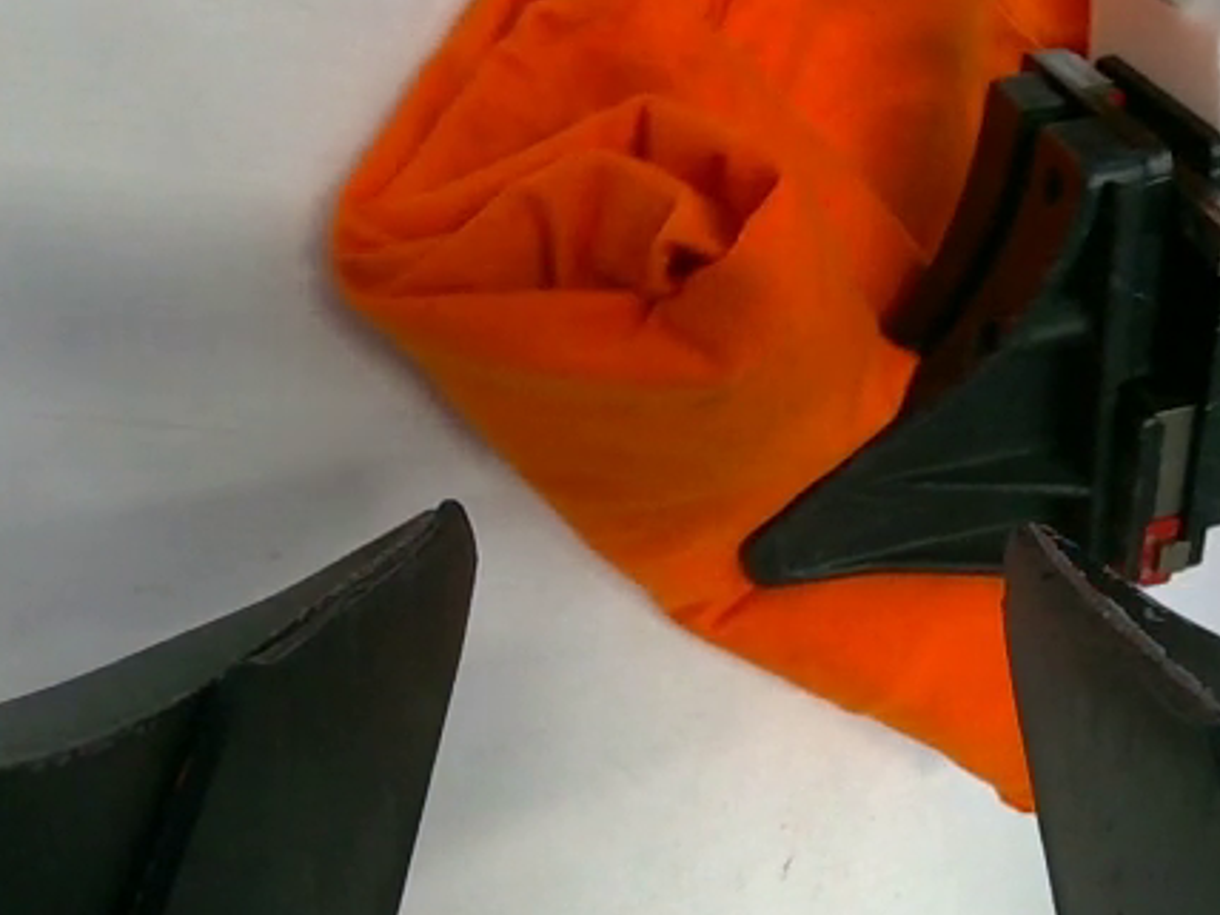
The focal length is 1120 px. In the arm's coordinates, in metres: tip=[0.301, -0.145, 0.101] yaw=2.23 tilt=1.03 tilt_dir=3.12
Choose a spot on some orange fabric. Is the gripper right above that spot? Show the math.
Orange fabric: pixel (642, 215)
Going straight down, the gripper lands at: (408, 450)
Error right in the image ~ 0.027 m
Error up in the image ~ 0.045 m
Image right, in the arm's axes = (cos(yaw), sin(yaw)) = (cos(2.23), sin(2.23)) = (-0.612, 0.790)
Image up, in the arm's axes = (-sin(yaw), cos(yaw)) = (-0.790, -0.612)
Move = error right * image right + error up * image up = 0.027 * (-0.612, 0.790) + 0.045 * (-0.790, -0.612) = (-0.052, -0.006) m
New position = tip + move = (0.301, -0.145) + (-0.052, -0.006) = (0.249, -0.151) m
Distance to move = sqrt((-0.052)**2 + (-0.006)**2) = 0.052 m
Lined up (within 0.02 m)? 0.052 >= 0.02, so no
